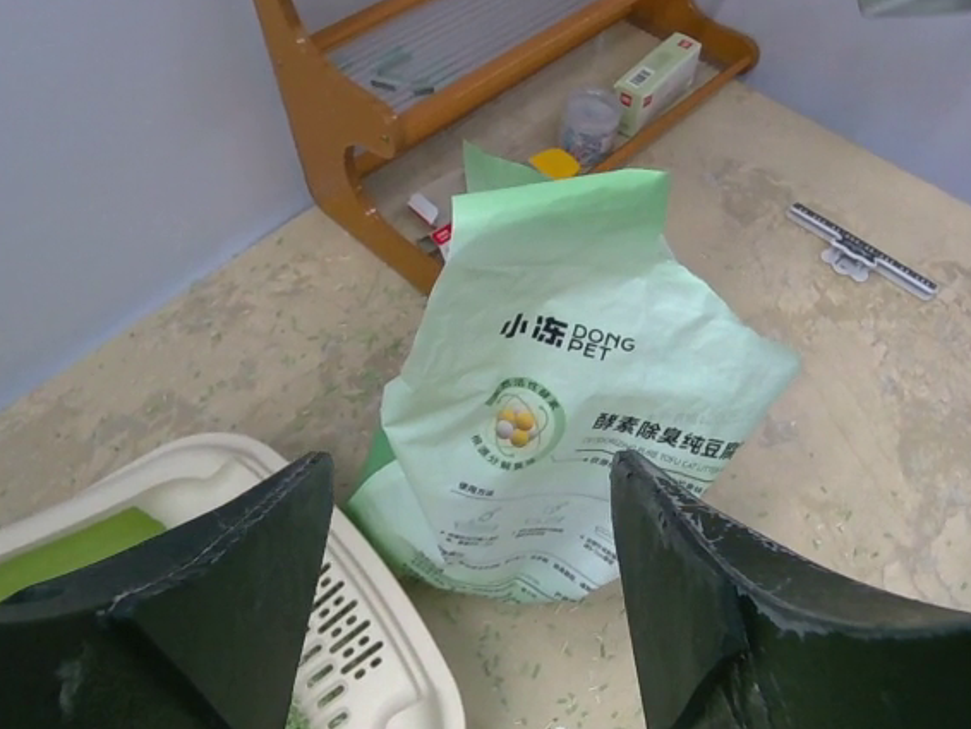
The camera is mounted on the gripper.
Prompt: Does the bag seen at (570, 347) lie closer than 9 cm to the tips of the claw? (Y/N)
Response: N

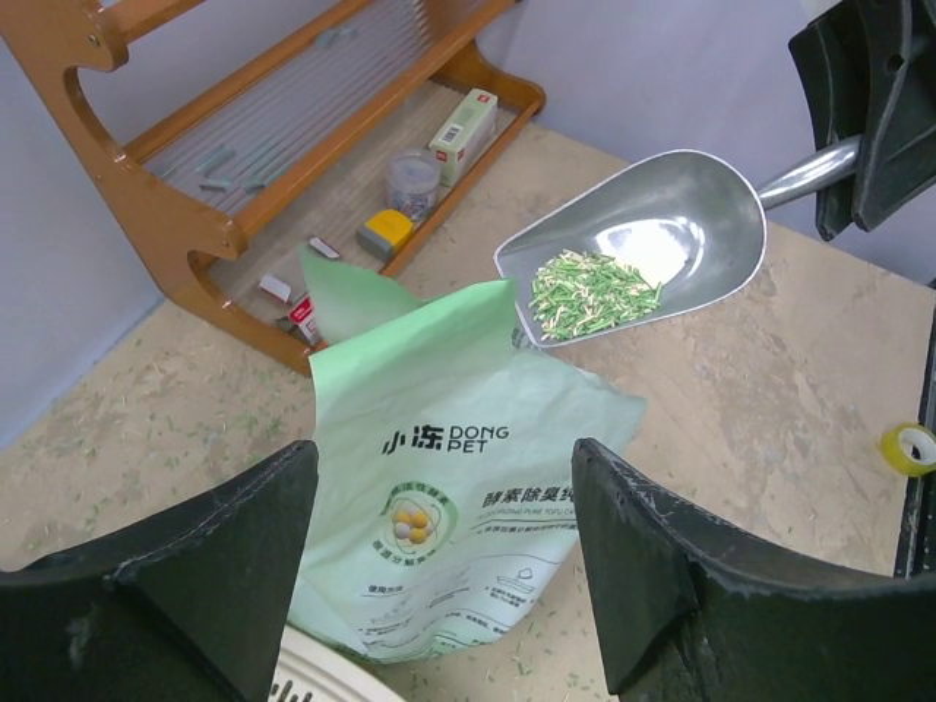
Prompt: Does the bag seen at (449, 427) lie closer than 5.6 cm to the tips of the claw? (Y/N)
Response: N

